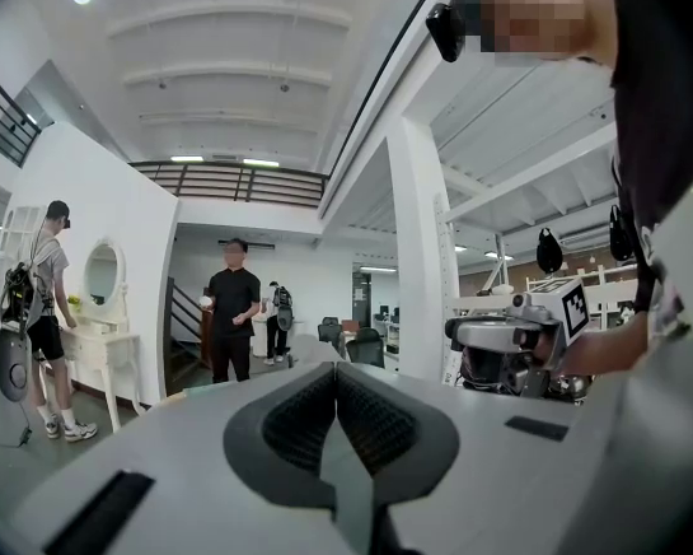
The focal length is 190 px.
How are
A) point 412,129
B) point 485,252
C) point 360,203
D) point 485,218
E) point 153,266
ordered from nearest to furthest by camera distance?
point 485,218
point 412,129
point 153,266
point 360,203
point 485,252

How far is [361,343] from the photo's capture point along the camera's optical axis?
7.189 feet

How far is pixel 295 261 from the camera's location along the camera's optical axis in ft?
12.883

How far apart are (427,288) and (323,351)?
1.096 m

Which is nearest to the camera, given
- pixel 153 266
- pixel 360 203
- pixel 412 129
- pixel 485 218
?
pixel 485 218

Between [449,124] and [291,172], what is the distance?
276.9 cm

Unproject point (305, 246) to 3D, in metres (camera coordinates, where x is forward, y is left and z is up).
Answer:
(4.027, 0.873, 0.670)

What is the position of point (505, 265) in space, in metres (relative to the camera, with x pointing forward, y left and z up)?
(1.053, -1.021, 0.065)

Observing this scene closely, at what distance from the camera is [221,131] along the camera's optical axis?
364.8cm

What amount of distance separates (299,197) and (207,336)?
108.54 inches

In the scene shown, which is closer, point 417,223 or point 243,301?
point 417,223

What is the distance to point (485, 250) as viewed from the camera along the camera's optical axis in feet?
12.667

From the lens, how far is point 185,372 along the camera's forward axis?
6.064 ft

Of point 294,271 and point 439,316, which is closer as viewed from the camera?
point 439,316

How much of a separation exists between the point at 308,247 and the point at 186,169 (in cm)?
285.1

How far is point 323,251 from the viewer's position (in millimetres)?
4182

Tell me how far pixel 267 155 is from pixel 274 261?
325.1 cm

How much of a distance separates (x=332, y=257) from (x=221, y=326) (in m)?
3.005

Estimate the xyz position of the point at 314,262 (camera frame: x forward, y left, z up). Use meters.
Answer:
(4.084, 0.684, 0.314)

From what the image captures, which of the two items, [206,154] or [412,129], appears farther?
[206,154]

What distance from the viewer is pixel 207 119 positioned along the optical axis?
3118 mm

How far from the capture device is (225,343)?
1523 millimetres

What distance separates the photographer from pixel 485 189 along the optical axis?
2008mm
